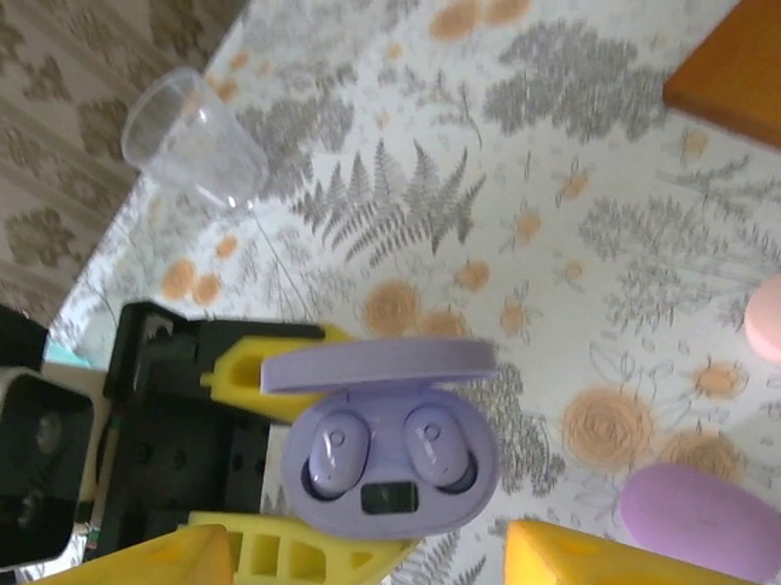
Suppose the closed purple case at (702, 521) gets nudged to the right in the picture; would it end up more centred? no
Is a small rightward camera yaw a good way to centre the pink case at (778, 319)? yes
